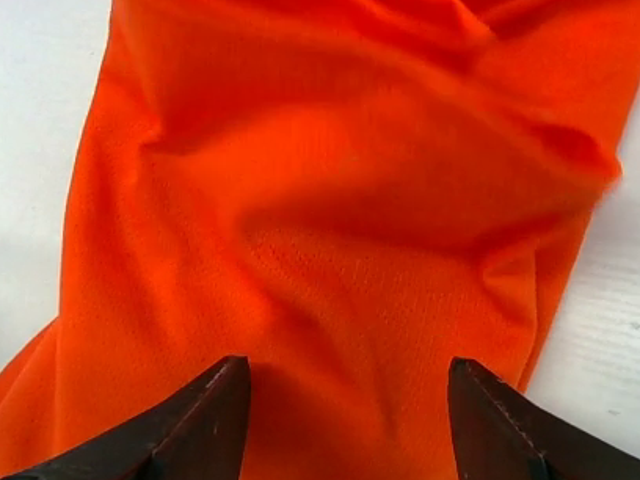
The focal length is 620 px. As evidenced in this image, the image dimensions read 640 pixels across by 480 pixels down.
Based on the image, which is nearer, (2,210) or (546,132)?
(546,132)

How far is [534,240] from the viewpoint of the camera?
15.4cm

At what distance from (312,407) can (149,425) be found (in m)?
0.06

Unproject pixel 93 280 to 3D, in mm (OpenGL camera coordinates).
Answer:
(-54, -10, -151)

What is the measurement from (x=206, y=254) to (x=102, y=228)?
0.087 ft

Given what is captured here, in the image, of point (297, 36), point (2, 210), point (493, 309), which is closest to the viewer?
point (297, 36)

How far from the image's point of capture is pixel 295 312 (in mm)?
148

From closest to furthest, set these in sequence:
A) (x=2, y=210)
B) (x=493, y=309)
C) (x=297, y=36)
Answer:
(x=297, y=36) < (x=493, y=309) < (x=2, y=210)

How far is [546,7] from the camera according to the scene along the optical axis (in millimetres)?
171

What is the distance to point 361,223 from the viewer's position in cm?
14.5

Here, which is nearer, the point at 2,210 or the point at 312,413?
the point at 312,413

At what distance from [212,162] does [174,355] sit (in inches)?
1.85

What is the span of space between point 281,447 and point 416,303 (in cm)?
4.9

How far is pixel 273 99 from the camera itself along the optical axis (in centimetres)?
14.1

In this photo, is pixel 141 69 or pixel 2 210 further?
pixel 2 210

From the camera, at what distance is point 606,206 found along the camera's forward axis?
0.17m

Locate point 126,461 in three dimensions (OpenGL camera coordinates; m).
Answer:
(-0.026, -0.030, -0.082)

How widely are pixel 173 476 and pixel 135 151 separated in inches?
3.49

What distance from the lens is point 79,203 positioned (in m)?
0.15

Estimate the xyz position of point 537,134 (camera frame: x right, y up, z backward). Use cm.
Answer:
(5.2, 2.5, -14.7)

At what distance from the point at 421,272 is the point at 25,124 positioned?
163 mm

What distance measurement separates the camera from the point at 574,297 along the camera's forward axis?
175 mm

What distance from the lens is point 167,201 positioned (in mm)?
152
